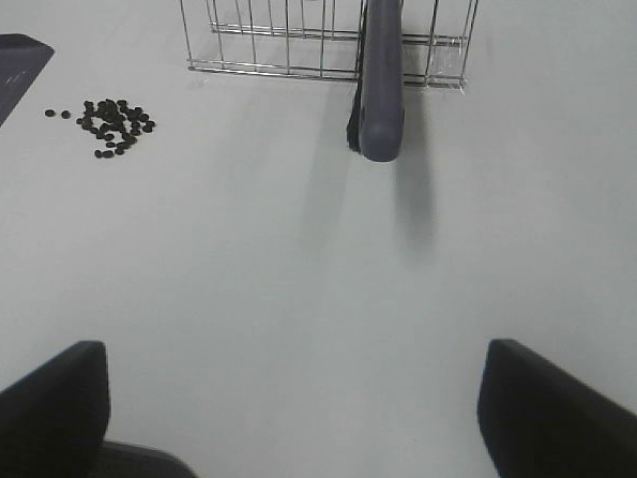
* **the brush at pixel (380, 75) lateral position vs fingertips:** Right: 0.061 m
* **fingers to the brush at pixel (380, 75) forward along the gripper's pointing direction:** 0.260 m
